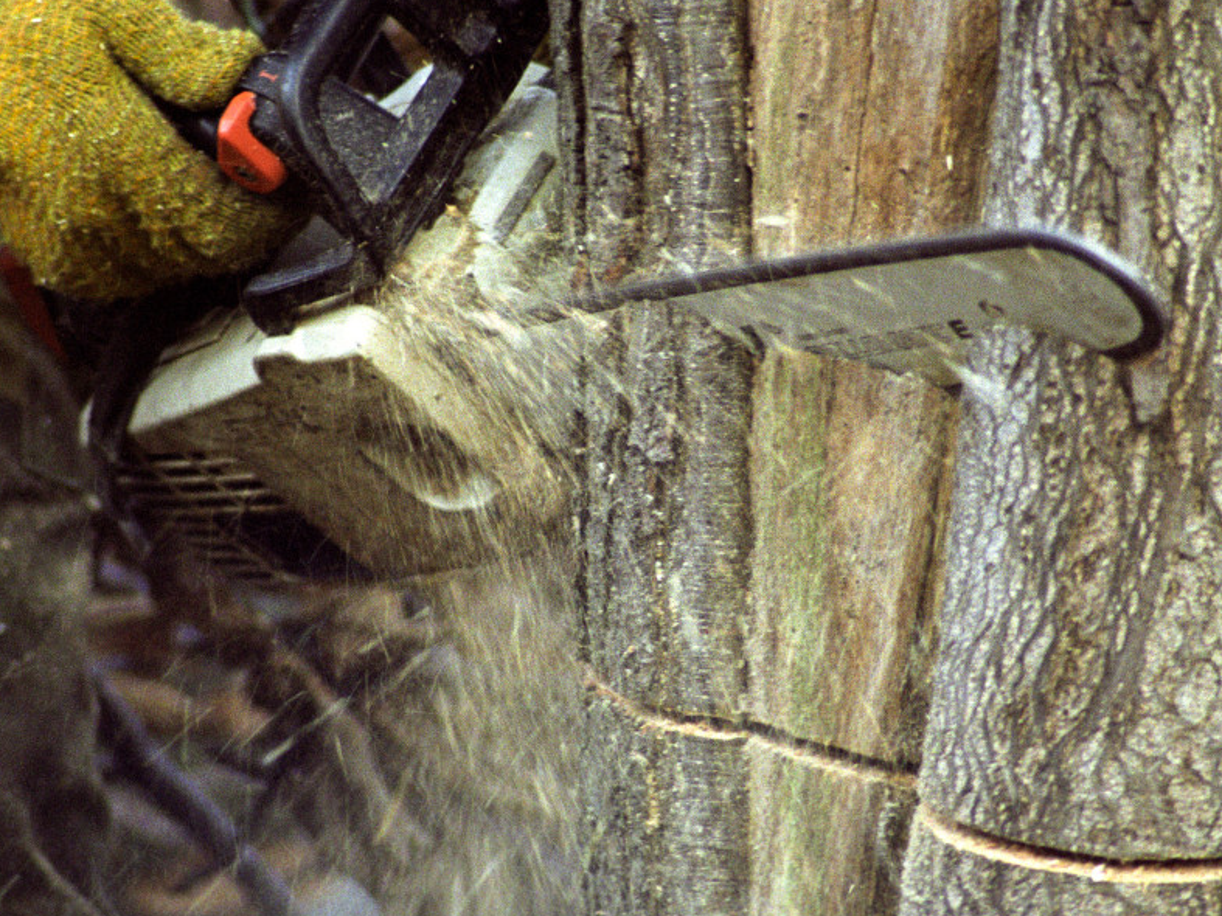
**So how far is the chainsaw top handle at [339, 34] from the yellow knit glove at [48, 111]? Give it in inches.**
5 in

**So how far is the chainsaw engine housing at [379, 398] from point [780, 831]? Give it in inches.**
10 in

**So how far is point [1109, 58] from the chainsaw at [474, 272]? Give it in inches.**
11 in

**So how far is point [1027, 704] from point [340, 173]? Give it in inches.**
14 in

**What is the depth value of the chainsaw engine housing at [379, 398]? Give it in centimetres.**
75 cm

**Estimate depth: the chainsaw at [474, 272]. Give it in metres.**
0.76 m

